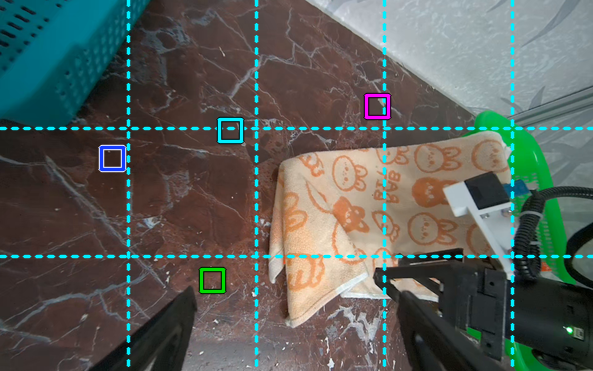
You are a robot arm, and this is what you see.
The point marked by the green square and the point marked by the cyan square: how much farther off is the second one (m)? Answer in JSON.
{"value_m": 0.036}

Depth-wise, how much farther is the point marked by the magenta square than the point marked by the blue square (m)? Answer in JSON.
{"value_m": 0.183}

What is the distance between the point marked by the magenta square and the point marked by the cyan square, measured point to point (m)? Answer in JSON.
{"value_m": 0.268}

